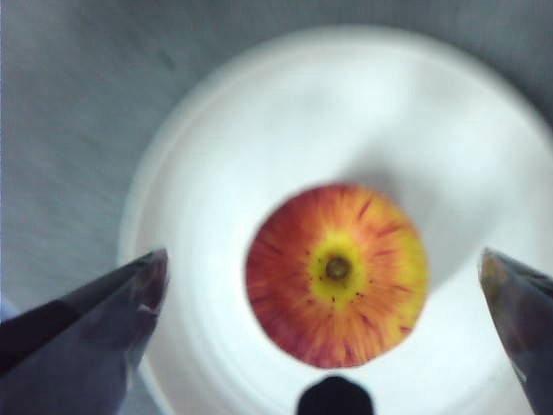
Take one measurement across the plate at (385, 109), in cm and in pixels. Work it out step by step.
Real span ≈ 17.0 cm
Edge pixels: (359, 26), (359, 383)
Span in the image = 383 - 26 = 357 px
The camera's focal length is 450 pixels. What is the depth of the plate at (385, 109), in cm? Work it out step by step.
Depth = focal length × real span / span in the image = 450 × 17.0 / 357 = 21.4 cm
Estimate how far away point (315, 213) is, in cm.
15.2
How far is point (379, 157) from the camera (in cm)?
21.3
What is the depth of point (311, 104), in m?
0.21
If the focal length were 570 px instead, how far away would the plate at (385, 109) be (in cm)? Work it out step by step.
Depth = focal length × real span / span in the image = 570 × 17.0 / 357 = 27.1 cm
